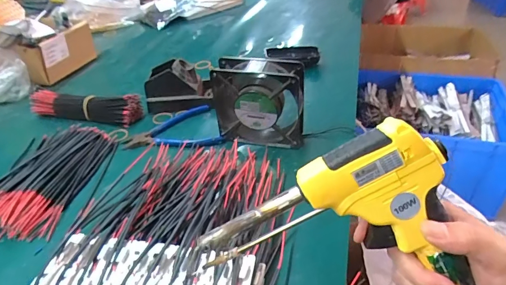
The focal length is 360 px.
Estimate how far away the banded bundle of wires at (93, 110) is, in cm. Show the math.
Opposite edges: (30, 105), (143, 111)
True size: about 19.3 cm
Size in the image = sqrt((143 - 30)^2 + (111 - 105)^2) = 113 px
Depth = focal length * true size / size in the image = 360 * 19.3 / 113 = 61.5 cm
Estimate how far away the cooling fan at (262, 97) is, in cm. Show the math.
Opposite edges: (212, 102), (303, 102)
True size: about 12.7 cm
Size in the image = 303 - 212 = 91 px
Depth = focal length * true size / size in the image = 360 * 12.7 / 91 = 50.2 cm
